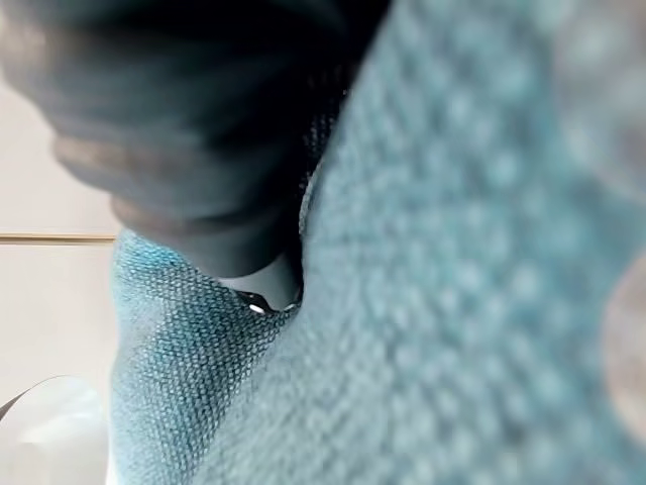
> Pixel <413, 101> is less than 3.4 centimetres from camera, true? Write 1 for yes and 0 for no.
0
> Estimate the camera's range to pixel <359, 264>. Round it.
Maybe 8 centimetres.
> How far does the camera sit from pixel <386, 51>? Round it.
6 centimetres from the camera.
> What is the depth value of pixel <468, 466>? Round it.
The depth is 6 centimetres.
